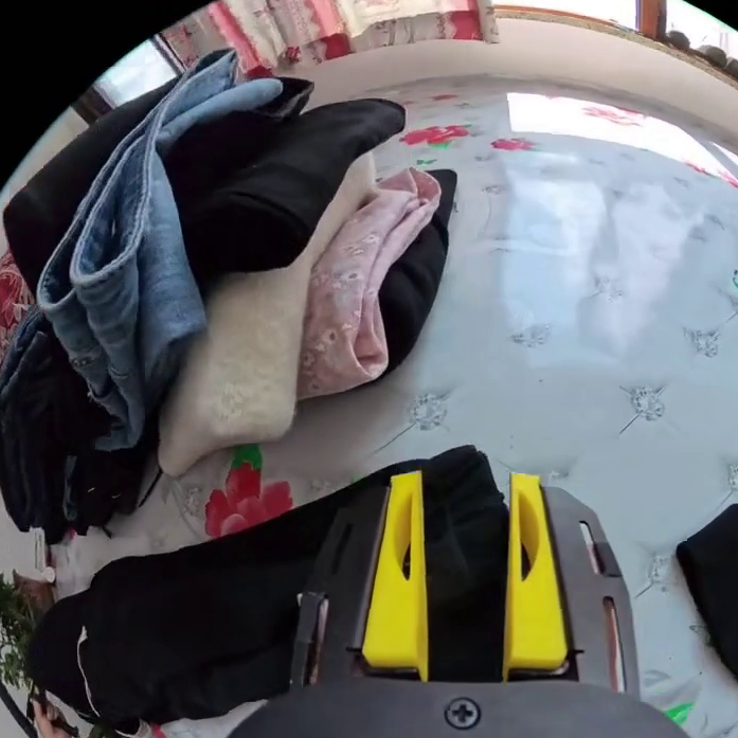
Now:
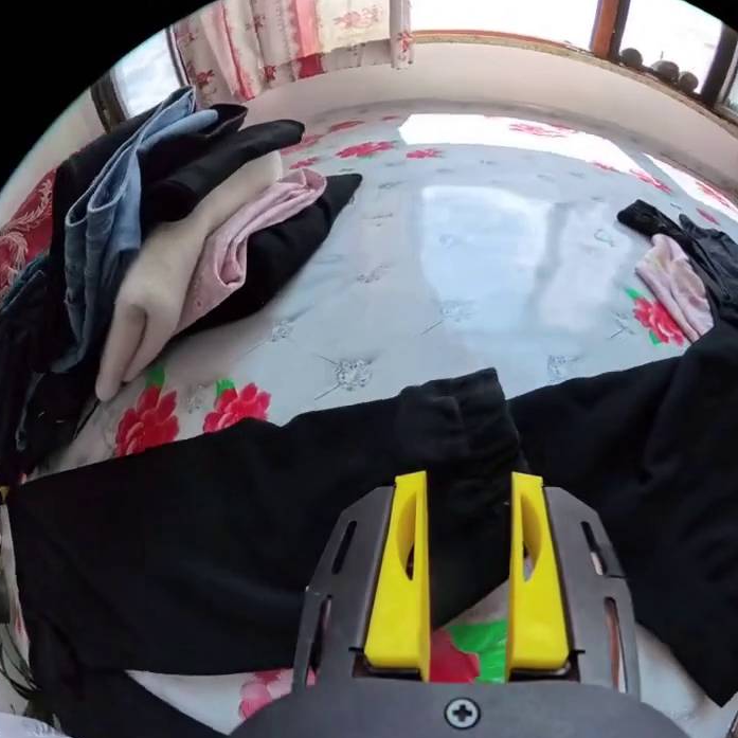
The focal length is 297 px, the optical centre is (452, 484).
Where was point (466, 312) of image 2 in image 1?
[652, 407]
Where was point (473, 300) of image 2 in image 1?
[656, 388]
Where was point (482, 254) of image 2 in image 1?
[647, 314]
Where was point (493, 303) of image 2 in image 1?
[675, 393]
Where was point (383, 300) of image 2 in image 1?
[559, 380]
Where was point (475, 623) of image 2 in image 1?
hidden
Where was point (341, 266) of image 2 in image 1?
[485, 316]
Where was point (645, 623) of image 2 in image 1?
out of view
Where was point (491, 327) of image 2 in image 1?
[678, 429]
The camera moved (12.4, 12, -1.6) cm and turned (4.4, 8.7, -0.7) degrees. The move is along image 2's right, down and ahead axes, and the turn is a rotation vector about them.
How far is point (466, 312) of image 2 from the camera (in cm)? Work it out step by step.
In image 1: (652, 407)
Lens distortion: too large to triangulate
Estimated depth ≈ 26.2 cm
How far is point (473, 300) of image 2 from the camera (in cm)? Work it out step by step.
In image 1: (656, 388)
Lens distortion: too large to triangulate
Estimated depth ≈ 26.7 cm
